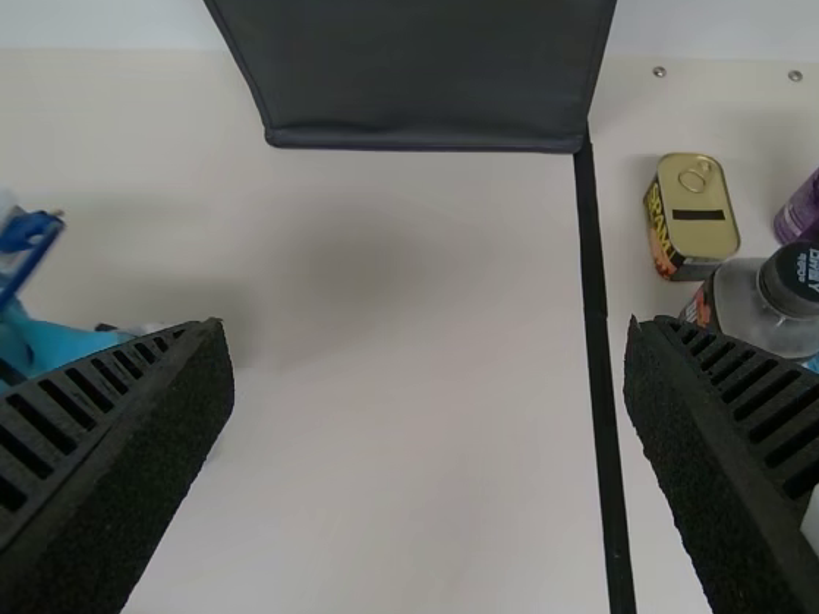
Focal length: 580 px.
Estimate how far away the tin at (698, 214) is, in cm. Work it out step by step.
Real span ≈ 6.7 cm
Endpoints: (648, 225), (731, 207)
Apparent span = √((731 - 648)² + (225 - 207)²) = 85 px
Depth = focal length × real span / apparent span = 580 × 6.7 / 85 = 45.7 cm
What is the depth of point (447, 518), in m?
0.410
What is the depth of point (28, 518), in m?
0.063
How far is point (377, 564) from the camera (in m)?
0.395
